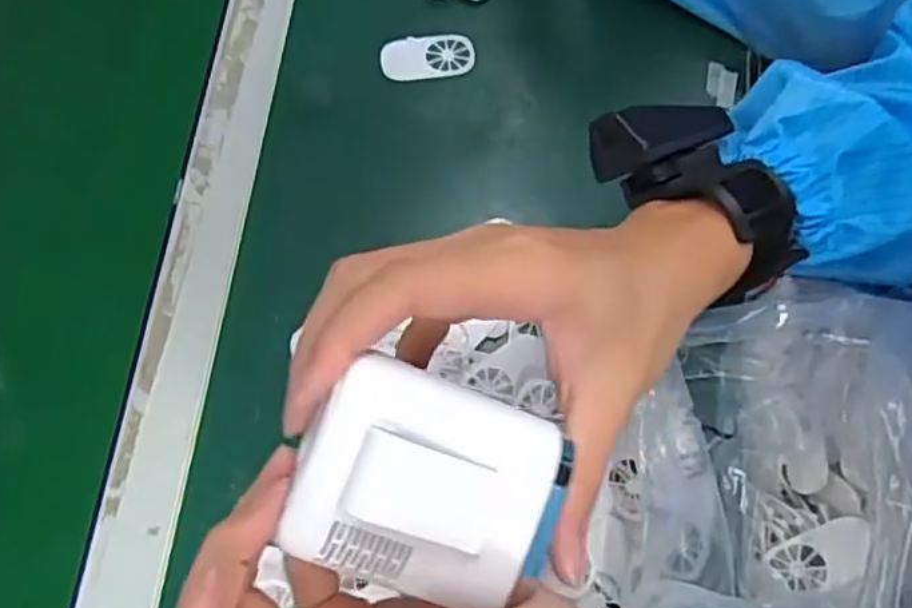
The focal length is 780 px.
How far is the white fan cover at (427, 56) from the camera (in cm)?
49.3
